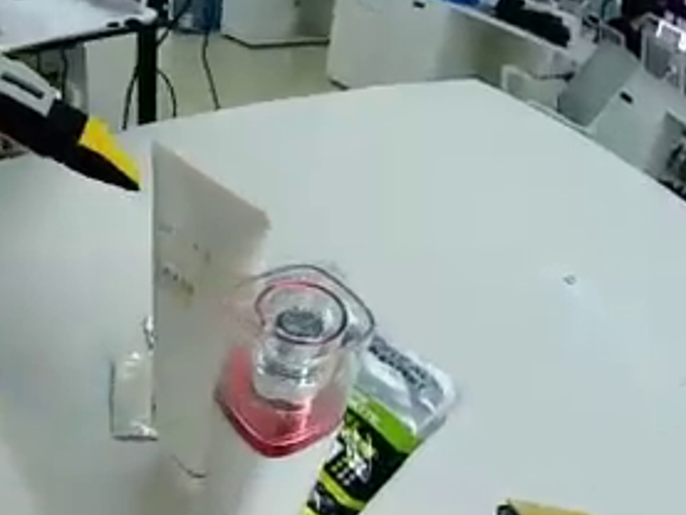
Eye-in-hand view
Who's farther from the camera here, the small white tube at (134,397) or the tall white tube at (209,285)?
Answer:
The small white tube
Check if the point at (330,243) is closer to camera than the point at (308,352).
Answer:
No
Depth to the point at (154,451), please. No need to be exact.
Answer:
11 inches
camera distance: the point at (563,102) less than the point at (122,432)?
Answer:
No
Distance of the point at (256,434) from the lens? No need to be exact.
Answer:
6 inches
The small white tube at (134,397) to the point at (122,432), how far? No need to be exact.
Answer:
1 inch
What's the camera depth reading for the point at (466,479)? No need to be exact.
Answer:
12 inches
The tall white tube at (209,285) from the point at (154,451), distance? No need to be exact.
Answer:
6 inches
